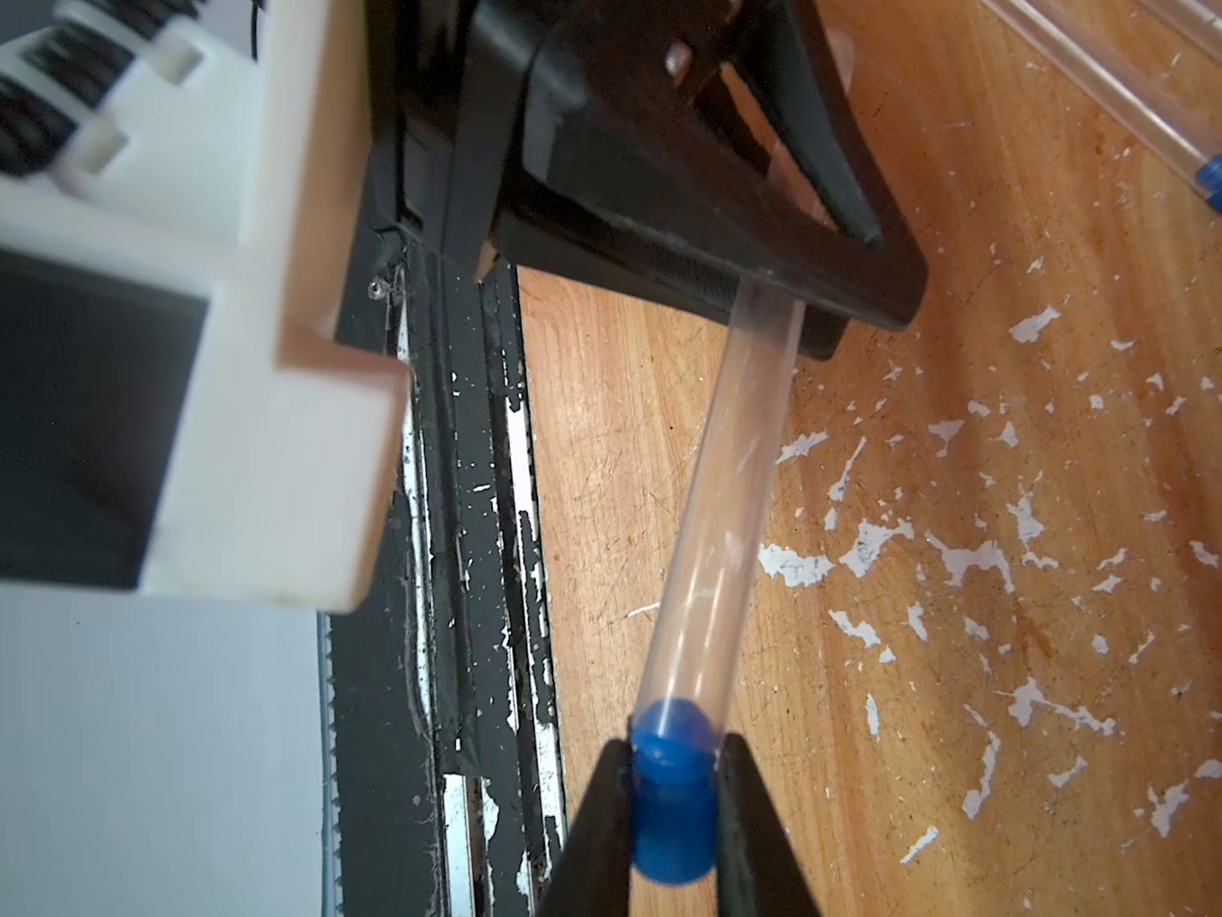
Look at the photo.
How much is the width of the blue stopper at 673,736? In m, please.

Measured across, the blue stopper at 673,736 comes to 0.012 m.

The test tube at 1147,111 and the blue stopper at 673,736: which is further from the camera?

Out of the test tube at 1147,111 and the blue stopper at 673,736, the one further from the camera is the test tube.

